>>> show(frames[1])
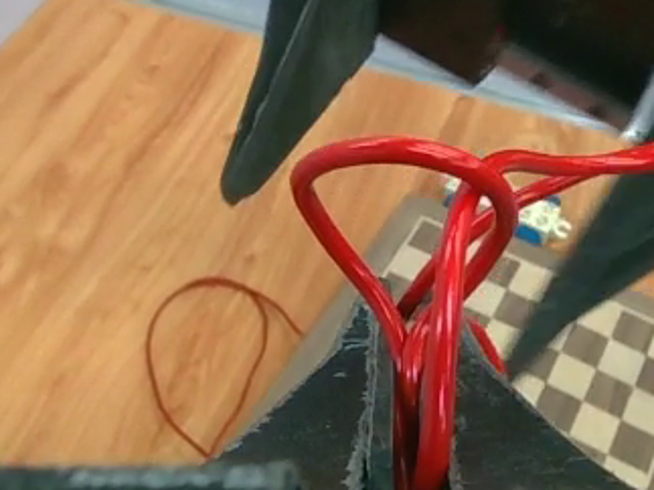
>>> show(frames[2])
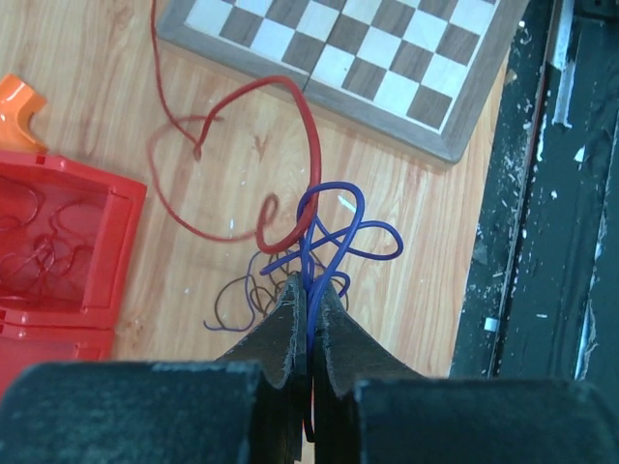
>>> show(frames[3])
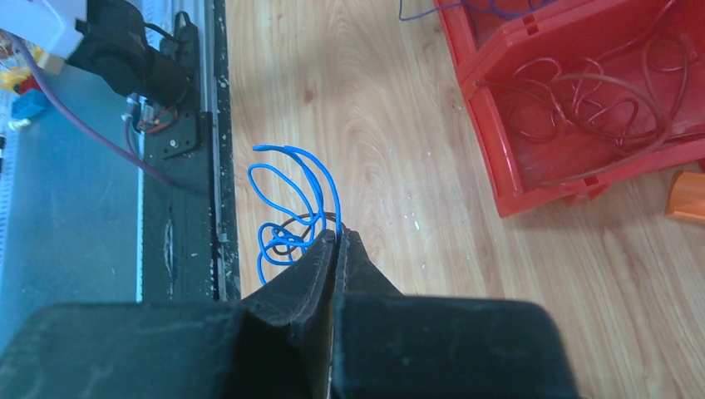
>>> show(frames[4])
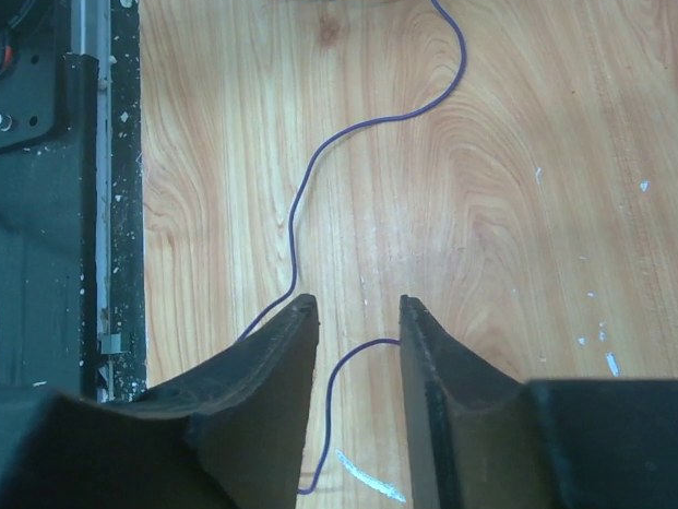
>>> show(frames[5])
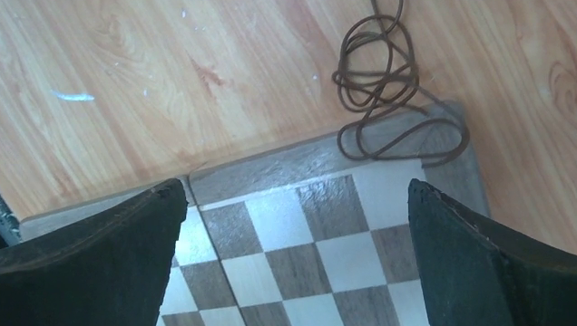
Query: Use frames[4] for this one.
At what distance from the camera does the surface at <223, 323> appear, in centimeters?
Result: 23.0cm or so.
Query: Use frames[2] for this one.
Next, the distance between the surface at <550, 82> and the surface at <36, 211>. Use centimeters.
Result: Estimated: 47.8cm.
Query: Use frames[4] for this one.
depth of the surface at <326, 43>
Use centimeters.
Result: Estimated at 23.5cm.
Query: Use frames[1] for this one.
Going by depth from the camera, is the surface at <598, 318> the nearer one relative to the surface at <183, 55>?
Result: Yes.
